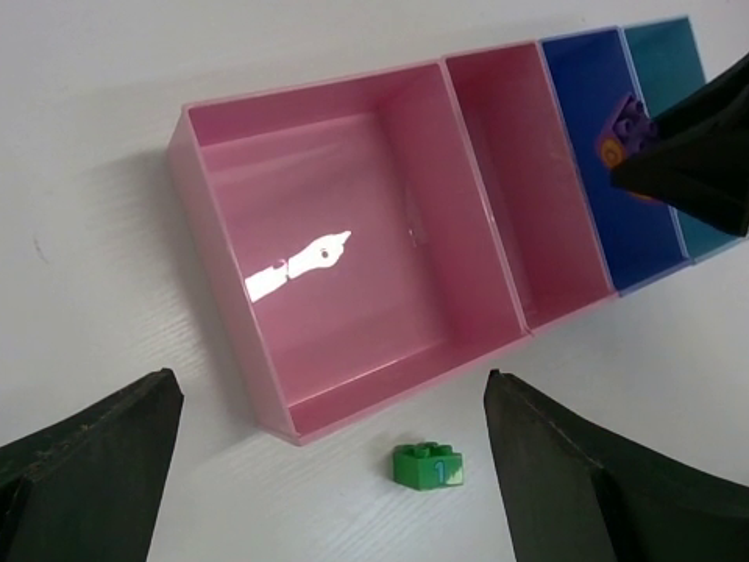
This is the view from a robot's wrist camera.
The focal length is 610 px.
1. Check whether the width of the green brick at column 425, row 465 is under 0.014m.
No
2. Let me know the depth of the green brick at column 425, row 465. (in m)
0.361m
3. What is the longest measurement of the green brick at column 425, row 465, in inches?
1.7in
